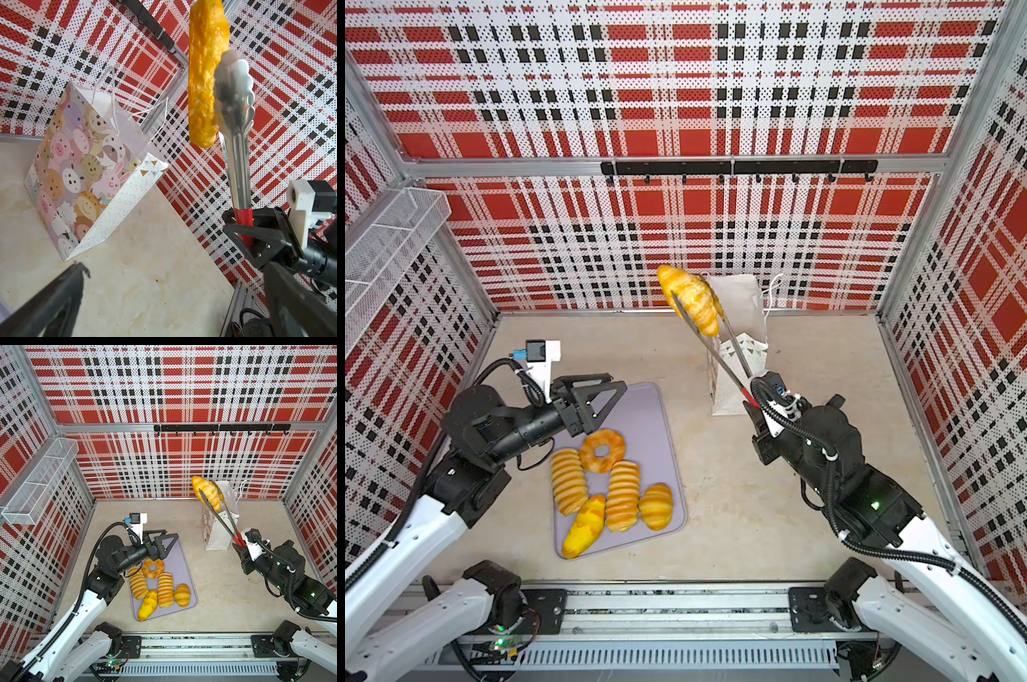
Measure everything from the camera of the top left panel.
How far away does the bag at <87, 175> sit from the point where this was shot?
34.5 centimetres

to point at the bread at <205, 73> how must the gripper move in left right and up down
3.1 centimetres to the right, 8.1 centimetres up

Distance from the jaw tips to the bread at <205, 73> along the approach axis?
12.8 centimetres

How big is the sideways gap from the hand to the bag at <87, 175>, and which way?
15.4 centimetres to the left

